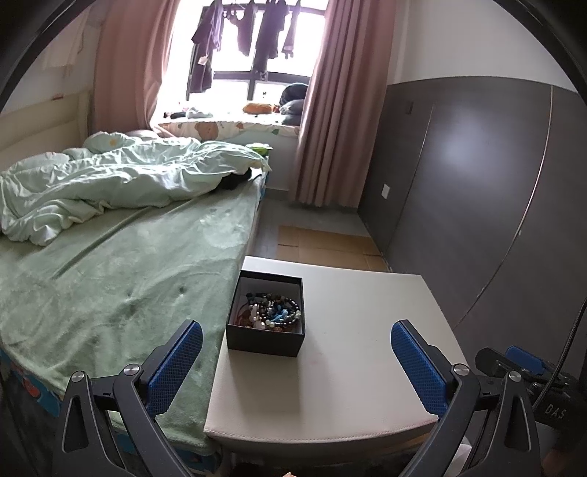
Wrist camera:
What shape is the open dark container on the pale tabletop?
Rectangular, like a shallow box
The bed at pixel <121, 278> — depth? A rough figure will do. Reply in plain English.
Roughly 34 centimetres from the viewpoint.
If I'm looking through this camera, how far away is the spot at pixel <109, 183>? A rough figure will do. Reply in plain English.
Close to 52 centimetres.
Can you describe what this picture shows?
A gripper with blue pads faces a white table holding a dark box of beaded items, next to a bed with green bedding, with pink curtains and clothes hanging by a bright window behind.
Order the black open box at pixel <264, 339> and the spot at <189, 360> by distance to the camera: which is closest? Reply in plain English.
The spot at <189, 360> is closer to the camera.
What's the length of the vector from the spot at pixel <273, 312> to the bed at pixel <121, 278>? A rough figure will do. Reply in plain English.
Straight line: 30 centimetres.
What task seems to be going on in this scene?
A two-fingered gripper seems to be approaching a table to handle a small dark box or its contents.
